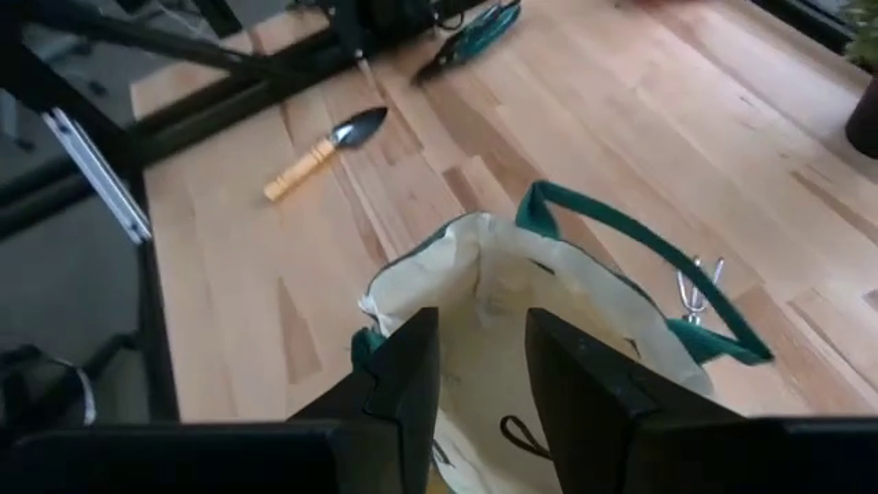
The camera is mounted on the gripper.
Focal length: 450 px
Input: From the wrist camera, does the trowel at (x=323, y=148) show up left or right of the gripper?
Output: Left!
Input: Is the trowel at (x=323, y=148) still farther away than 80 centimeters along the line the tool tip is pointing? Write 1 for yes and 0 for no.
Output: 0
